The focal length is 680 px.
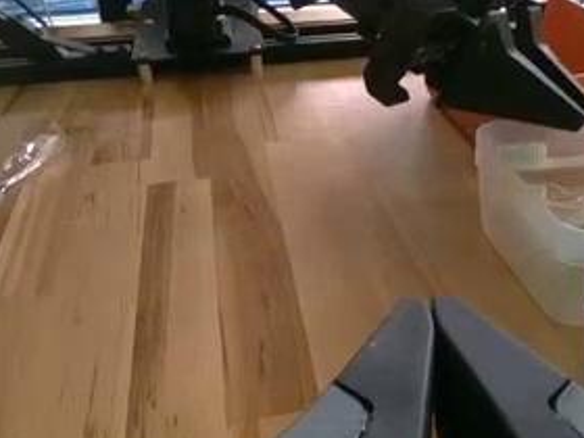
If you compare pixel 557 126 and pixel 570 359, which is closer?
pixel 570 359

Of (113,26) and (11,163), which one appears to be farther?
(113,26)

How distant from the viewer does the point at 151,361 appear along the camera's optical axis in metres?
0.344

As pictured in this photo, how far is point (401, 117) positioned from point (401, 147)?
0.055 meters

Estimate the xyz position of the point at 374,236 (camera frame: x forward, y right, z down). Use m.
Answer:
(0.426, 0.053, 0.011)

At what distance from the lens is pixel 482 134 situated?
1.295 feet

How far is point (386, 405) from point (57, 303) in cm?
35.1

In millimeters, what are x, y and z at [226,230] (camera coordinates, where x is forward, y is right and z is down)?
(441, -40, 7)

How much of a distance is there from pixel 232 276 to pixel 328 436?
339mm

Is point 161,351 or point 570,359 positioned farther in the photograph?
point 161,351

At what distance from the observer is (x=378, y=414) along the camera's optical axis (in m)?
0.066

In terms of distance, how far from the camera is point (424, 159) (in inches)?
20.00

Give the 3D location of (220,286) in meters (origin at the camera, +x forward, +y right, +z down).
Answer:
(0.393, -0.039, 0.038)

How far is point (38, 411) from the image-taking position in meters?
0.323

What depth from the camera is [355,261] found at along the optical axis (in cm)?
40.3

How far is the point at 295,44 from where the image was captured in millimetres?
689

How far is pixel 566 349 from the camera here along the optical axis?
328 mm

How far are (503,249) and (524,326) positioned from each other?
0.209 ft

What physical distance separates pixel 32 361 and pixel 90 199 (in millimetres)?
157

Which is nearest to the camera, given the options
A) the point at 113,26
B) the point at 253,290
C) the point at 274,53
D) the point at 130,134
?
the point at 253,290

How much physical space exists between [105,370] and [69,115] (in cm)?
32.4

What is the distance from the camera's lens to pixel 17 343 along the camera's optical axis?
36.4 cm

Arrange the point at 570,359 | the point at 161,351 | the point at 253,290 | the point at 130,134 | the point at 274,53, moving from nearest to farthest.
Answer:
1. the point at 570,359
2. the point at 161,351
3. the point at 253,290
4. the point at 130,134
5. the point at 274,53
